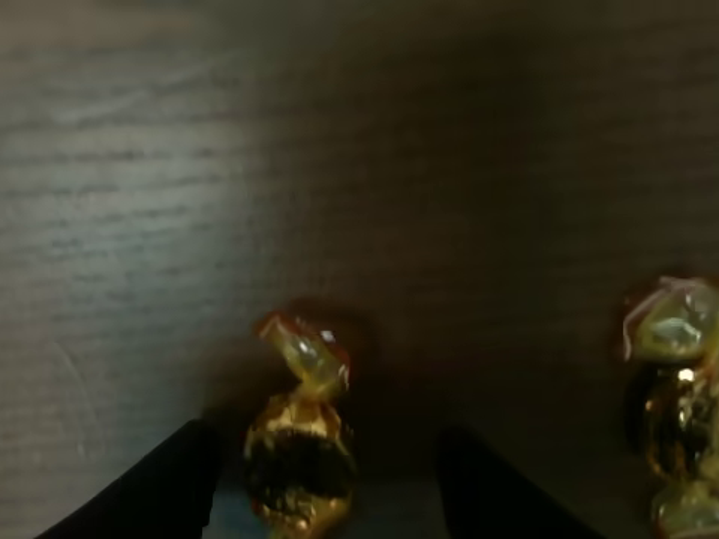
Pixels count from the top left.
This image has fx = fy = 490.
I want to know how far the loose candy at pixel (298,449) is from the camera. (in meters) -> Depth: 0.083 meters.
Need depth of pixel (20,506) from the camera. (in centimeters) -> Its depth is about 9.3 centimeters.
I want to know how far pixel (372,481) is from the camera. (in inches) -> 3.9 inches.
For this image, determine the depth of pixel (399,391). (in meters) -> Looks like 0.097 meters.
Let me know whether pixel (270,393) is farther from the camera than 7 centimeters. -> Yes.
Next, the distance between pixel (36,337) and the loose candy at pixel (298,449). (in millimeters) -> The distance is about 53 millimeters.
